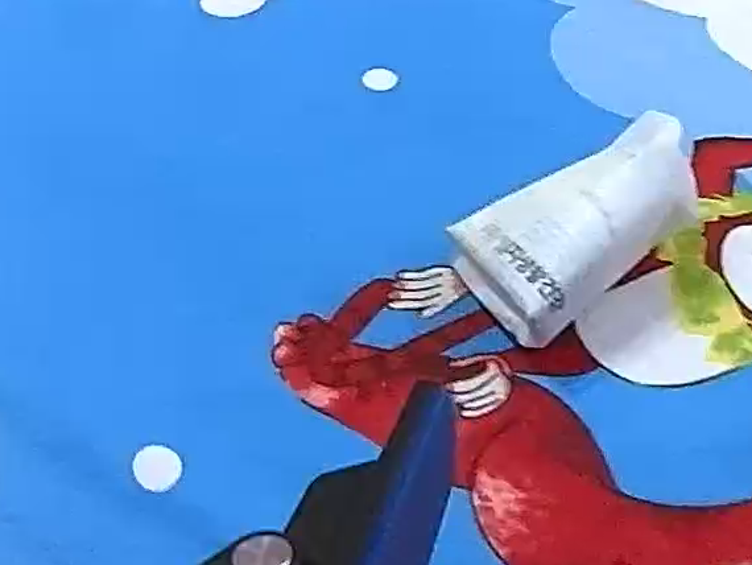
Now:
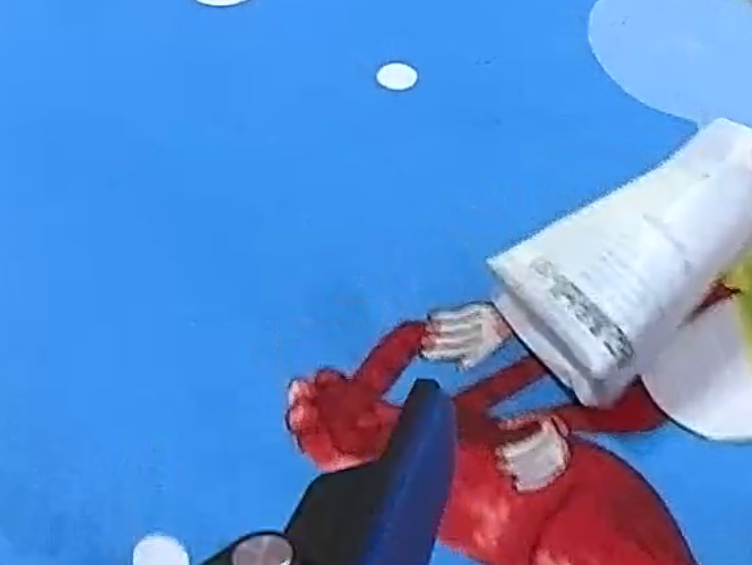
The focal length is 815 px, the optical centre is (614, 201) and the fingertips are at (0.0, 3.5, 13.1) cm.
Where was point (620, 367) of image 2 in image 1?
[552, 310]
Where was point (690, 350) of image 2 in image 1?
[622, 308]
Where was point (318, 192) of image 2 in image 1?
[306, 175]
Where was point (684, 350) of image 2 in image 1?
[615, 308]
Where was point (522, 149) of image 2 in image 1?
[485, 143]
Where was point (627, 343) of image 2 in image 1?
[558, 290]
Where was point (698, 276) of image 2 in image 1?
[624, 241]
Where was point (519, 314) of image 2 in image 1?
[472, 273]
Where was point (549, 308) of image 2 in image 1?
[497, 265]
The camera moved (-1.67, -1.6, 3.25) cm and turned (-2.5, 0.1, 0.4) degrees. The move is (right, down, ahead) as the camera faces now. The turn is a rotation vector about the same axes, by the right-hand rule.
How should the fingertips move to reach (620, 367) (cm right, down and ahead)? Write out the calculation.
Same point in image 1: (552, 310)
Lens distortion: small
With the camera's turn undone = (552, 310) rotated by (2.5, -0.1, -0.4) degrees = (552, 274)
Disparity in y = 274 − 367 = -93 px
Pixels from centre = 274 − 201 = 73 px
Depth = (focal length × move down − pixels from centre × move ahead) ÷ disparity = (815 × (-1.6) − 73 × 3.25) ÷ (-93) = (-1304 − 237.25) ÷ (-93) = -1541.25 ÷ (-93) = 16.6 cm
Right of the camera = (x − centre x) × depth ÷ focal length = (620 − 614) × 16.6 ÷ 815 = 0.1 cm
Down from the camera = (y − centre y) × depth ÷ focal length = (367 − 201) × 16.6 ÷ 815 = 3.4 cm
From the fingertips = (right, down, depth) − fingertips = (0.1, 3.4, 16.6) − (0.0, 3.5, 13.1) = (0.1, -0.1, 3.5) cm
Between the fingers? no
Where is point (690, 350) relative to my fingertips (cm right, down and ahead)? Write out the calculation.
Same point in image 1: (622, 308)
Lens distortion: small
With the camera's turn undone = (622, 308) rotated by (2.5, -0.1, -0.4) degrees = (621, 272)
Disparity in y = 272 − 350 = -78 px
Pixels from centre = 272 − 201 = 71 px
Depth = (focal length × move down − pixels from centre × move ahead) ÷ disparity = (815 × (-1.6) − 71 × 3.25) ÷ (-78) = (-1304 − 230.75) ÷ (-78) = -1534.75 ÷ (-78) = 19.7 cm
Right of the camera = (x − centre x) × depth ÷ focal length = (690 − 614) × 19.7 ÷ 815 = 1.8 cm
Down from the camera = (y − centre y) × depth ÷ focal length = (350 − 201) × 19.7 ÷ 815 = 3.6 cm
From the fingertips = (right, down, depth) − fingertips = (1.8, 3.6, 19.7) − (0.0, 3.5, 13.1) = (1.8, 0.1, 6.6) cm
Between the fingers? no
